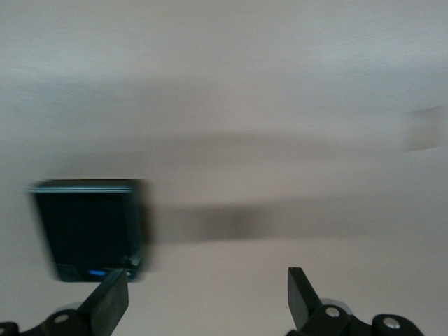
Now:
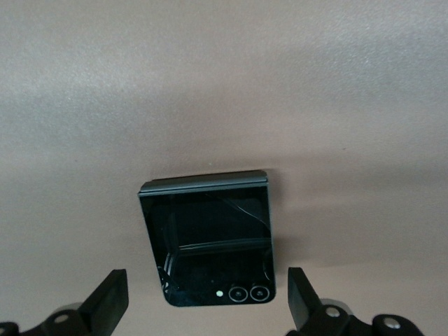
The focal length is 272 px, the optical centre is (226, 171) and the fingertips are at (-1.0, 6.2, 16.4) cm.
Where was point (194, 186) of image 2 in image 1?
[81, 188]
